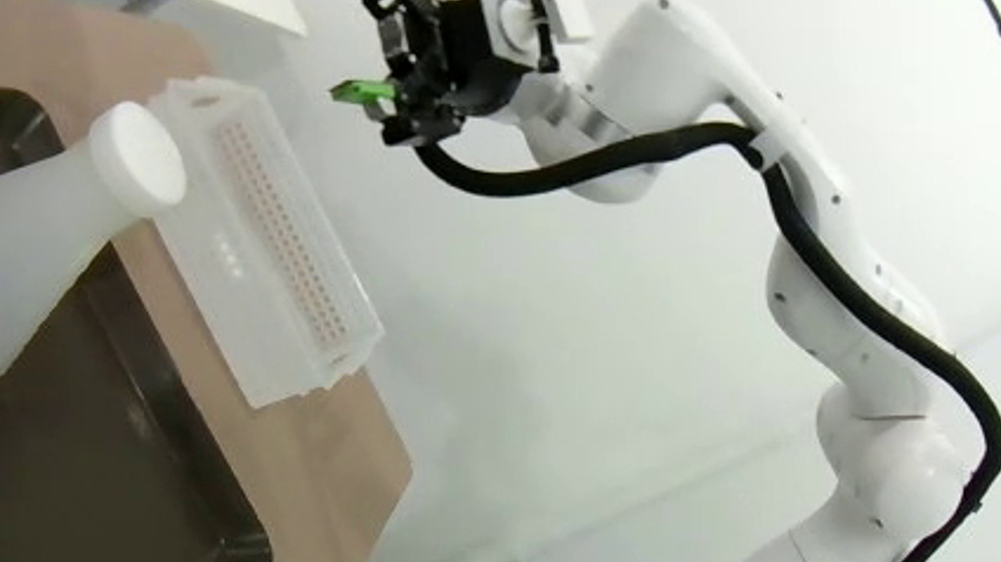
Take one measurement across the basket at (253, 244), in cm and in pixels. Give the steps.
Real size: about 28.2 cm
Edges: (172, 84), (325, 385)
Size in pixels = sqrt((325 - 172)^2 + (385 - 84)^2) = 338 px
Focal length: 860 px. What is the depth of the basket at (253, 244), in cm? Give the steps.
Distance from the camera = focal length * real size / size in pixels = 860 * 28.2 / 338 = 71.8 cm
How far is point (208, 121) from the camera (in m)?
0.81
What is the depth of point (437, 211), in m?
1.50
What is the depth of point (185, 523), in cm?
56.0
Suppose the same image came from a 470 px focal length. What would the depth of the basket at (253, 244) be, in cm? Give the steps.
Distance from the camera = focal length * real size / size in pixels = 470 * 28.2 / 338 = 39.2 cm
